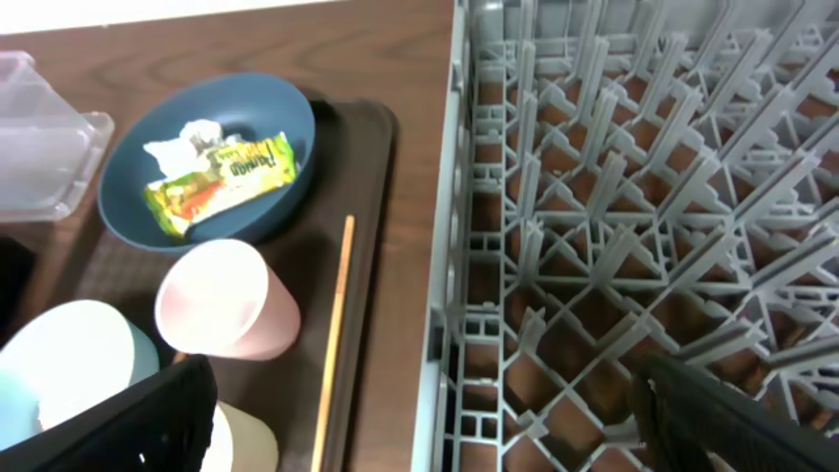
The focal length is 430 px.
**Would taping a card over the right half of the image leave the brown serving tray at x=272, y=387 mostly uncovered?**
yes

**Which side of the image centre is crowded by the brown serving tray at x=272, y=387, left or right?**
left

